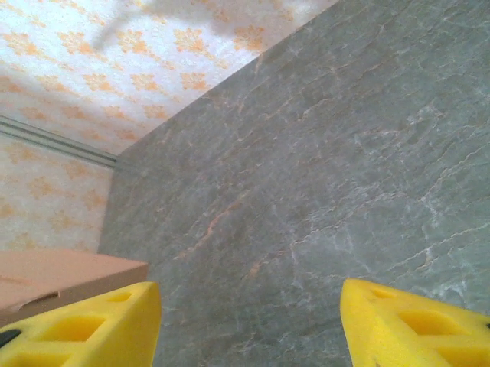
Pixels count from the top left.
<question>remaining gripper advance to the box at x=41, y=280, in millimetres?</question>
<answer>It's 65 mm.</answer>
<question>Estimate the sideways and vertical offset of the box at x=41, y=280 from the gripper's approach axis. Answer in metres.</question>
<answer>Go 0.124 m left and 0.059 m down.</answer>
